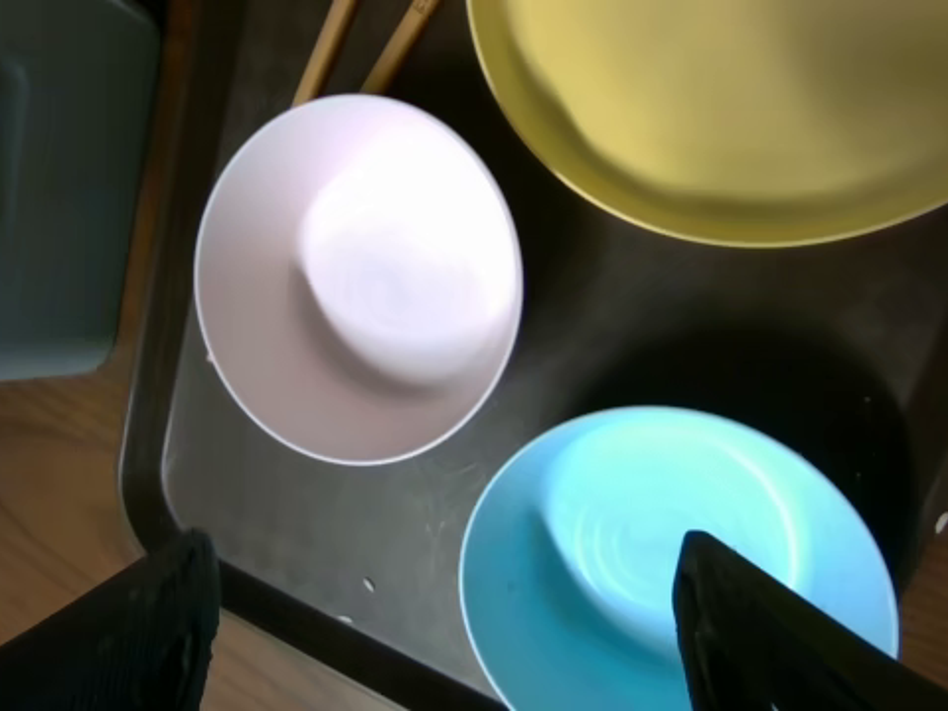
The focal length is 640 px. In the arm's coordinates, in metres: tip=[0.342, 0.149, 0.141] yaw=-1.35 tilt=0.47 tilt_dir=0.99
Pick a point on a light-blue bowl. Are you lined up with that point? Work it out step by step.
Light-blue bowl: pixel (634, 474)
Spot straight below the gripper: (557, 437)
Offset right in the image ≈ 0.022 m
Offset up in the image ≈ -0.021 m
Image right, in the arm's axes = (cos(yaw), sin(yaw)) = (cos(-1.35), sin(-1.35)) = (0.219, -0.976)
Image up, in the arm's axes = (-sin(yaw), cos(yaw)) = (0.976, 0.219)
Move = offset right × image right + offset up × image up = 0.022 × (0.219, -0.976) + (-0.021) × (0.976, 0.219) = (-0.016, -0.026) m
New position = tip + move = (0.342, 0.149) + (-0.016, -0.026) = (0.326, 0.123) m
Distance to move = √((-0.016)² + (-0.026)²) = 0.031 m
Lined up (within 0.02 m)? 0.031 ≥ 0.02, so no
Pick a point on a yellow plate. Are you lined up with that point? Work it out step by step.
Yellow plate: pixel (757, 121)
Spot straight below the gripper: (557, 437)
Offset right in the image ≈ 0.055 m
Offset up in the image ≈ 0.098 m
Image right, in the arm's axes = (cos(yaw), sin(yaw)) = (cos(-1.35), sin(-1.35)) = (0.219, -0.976)
Image up, in the arm's axes = (-sin(yaw), cos(yaw)) = (0.976, 0.219)
Move = offset right × image right + offset up × image up = 0.055 × (0.219, -0.976) + 0.098 × (0.976, 0.219) = (0.108, -0.032) m
New position = tip + move = (0.342, 0.149) + (0.108, -0.032) = (0.450, 0.117) m
Distance to move = √(0.108² + (-0.032)²) = 0.113 m
Lined up (within 0.02 m)? 0.113 ≥ 0.02, so no
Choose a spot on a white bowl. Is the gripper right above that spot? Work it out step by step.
White bowl: pixel (358, 273)
Spot straight below the gripper: (557, 437)
Offset right in the image ≈ -0.087 m
Offset up in the image ≈ 0.050 m
Image right, in the arm's axes = (cos(yaw), sin(yaw)) = (cos(-1.35), sin(-1.35)) = (0.219, -0.976)
Image up, in the arm's axes = (-sin(yaw), cos(yaw)) = (0.976, 0.219)
Move = offset right × image right + offset up × image up = -0.087 × (0.219, -0.976) + 0.050 × (0.976, 0.219) = (0.030, 0.096) m
New position = tip + move = (0.342, 0.149) + (0.030, 0.096) = (0.372, 0.245) m
Distance to move = √(0.030² + 0.096²) = 0.101 m
Lined up (within 0.02 m)? 0.101 ≥ 0.02, so no
